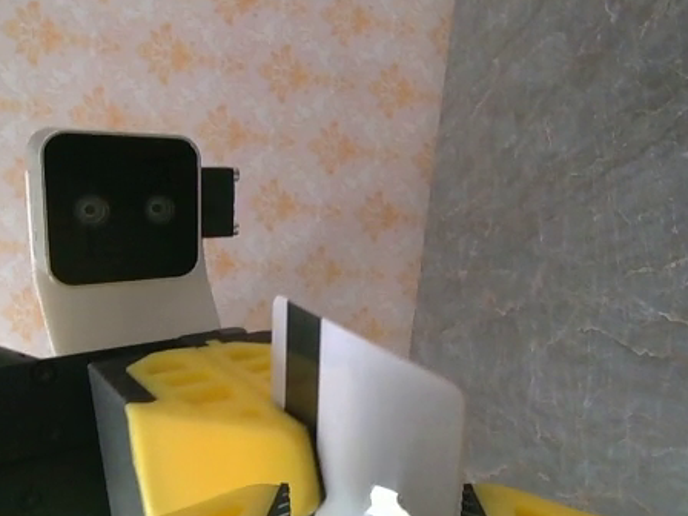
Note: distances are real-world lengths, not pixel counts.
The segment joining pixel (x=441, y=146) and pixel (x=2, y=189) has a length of 44.7 centimetres.
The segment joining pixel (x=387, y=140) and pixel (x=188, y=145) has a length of 53.0 centimetres.
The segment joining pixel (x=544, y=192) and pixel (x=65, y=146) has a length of 32.6 centimetres.
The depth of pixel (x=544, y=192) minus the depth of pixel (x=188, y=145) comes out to 23.0 centimetres.
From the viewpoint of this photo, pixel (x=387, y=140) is 69.2 centimetres away.
